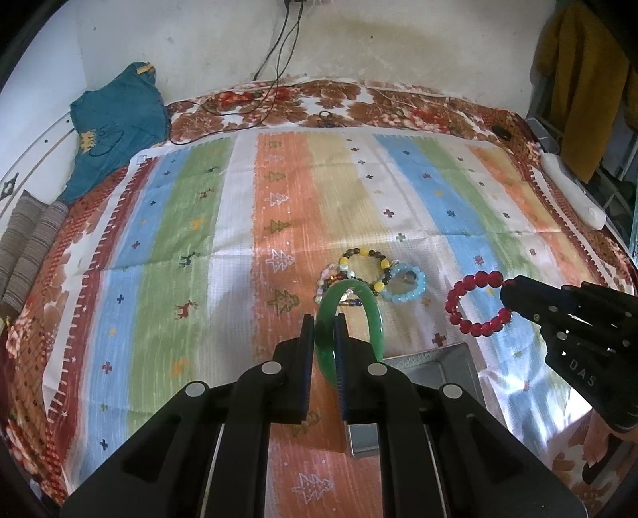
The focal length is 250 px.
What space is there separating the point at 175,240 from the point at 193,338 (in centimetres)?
18.1

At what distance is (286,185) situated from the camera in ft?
1.472

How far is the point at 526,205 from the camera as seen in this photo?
50.0 centimetres

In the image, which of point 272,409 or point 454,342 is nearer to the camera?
point 272,409

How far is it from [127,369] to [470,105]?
1.362m

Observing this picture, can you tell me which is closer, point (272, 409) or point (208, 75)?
point (272, 409)

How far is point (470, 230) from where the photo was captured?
16.09 inches

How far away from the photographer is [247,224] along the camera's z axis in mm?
385

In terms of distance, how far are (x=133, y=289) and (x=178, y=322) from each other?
11.3 cm

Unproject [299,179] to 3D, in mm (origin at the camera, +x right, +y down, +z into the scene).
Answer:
(-47, -163, 462)

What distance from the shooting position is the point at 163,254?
0.339 meters

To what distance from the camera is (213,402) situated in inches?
2.43

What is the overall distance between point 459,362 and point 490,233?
1.038ft

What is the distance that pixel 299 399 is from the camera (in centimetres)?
6.6

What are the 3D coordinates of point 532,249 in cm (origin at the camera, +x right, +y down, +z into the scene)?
(46.4, -3.0, 39.7)

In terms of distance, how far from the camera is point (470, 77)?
27.53 inches

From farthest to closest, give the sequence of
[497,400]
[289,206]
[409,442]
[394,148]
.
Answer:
[394,148] → [289,206] → [497,400] → [409,442]

